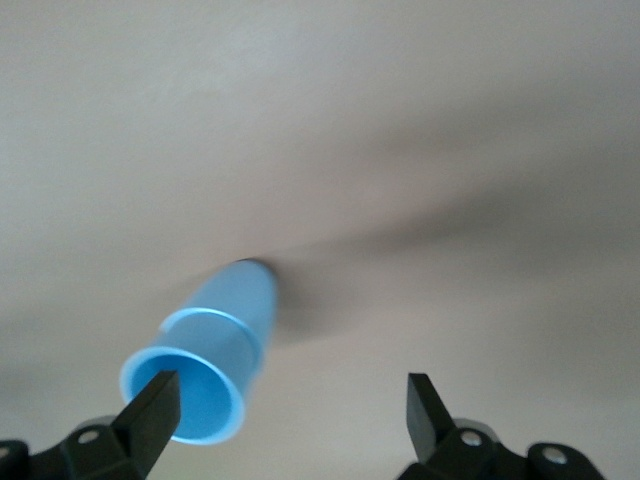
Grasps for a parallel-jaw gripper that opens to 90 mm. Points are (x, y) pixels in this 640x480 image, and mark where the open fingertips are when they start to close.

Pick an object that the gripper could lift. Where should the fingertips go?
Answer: [[138, 330], [256, 405]]

